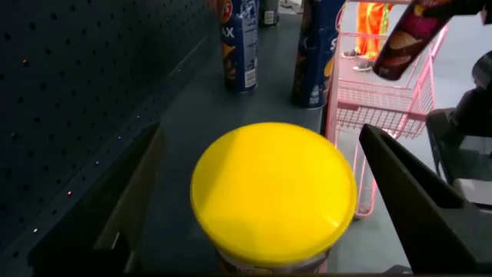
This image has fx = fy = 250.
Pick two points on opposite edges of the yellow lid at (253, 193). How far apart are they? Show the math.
Real span ≈ 6.9 cm
Opposite edges: (191, 193), (355, 193)
Apparent span = 355 - 191 = 164 px
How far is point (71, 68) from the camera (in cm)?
28.5
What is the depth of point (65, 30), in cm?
27.2
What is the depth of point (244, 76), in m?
0.490
